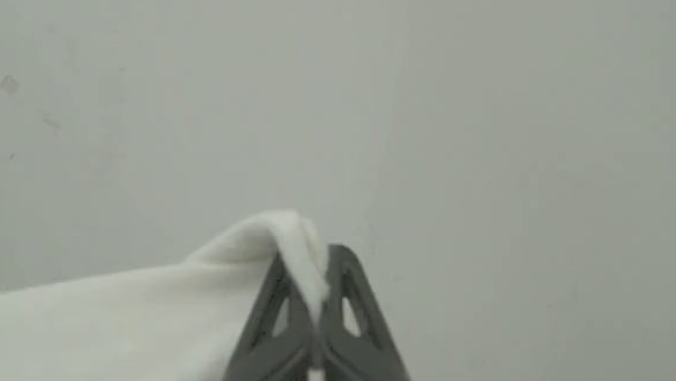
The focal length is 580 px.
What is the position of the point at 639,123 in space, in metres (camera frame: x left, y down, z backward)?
(-0.260, -0.058, -0.505)

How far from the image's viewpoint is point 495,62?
1.641 feet

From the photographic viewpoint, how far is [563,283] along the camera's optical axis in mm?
514

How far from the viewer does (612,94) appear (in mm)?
503

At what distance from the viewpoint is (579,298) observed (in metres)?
0.515

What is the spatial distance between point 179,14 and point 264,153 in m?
0.141

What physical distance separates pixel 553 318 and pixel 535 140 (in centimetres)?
15.8

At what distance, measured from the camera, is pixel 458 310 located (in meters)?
0.513

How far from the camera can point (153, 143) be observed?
1.648 ft

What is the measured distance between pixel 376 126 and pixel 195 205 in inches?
6.83

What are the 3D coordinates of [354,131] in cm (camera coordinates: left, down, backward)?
(-1.3, -5.1, -50.5)

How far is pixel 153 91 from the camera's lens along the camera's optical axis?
49.9 centimetres

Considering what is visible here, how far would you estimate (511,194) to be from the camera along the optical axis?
1.671ft

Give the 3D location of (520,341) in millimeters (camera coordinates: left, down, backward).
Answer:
(-160, 134, -516)

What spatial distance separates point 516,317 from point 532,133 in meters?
0.162

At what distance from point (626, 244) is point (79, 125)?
49.2 cm

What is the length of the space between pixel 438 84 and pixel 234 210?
0.209 m

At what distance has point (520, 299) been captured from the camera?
514 millimetres
